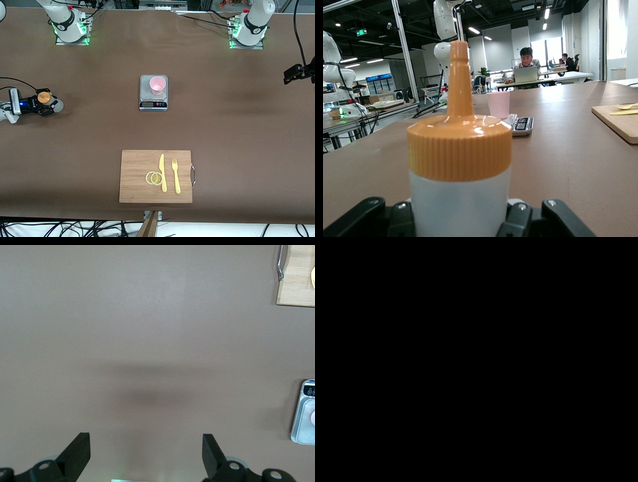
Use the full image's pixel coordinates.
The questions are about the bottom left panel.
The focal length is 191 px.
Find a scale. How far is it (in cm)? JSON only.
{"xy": [305, 412], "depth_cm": 55.1}
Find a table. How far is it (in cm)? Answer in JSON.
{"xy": [145, 444], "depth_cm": 61.5}
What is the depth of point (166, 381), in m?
0.57
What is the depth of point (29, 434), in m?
0.61
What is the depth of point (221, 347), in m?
0.55
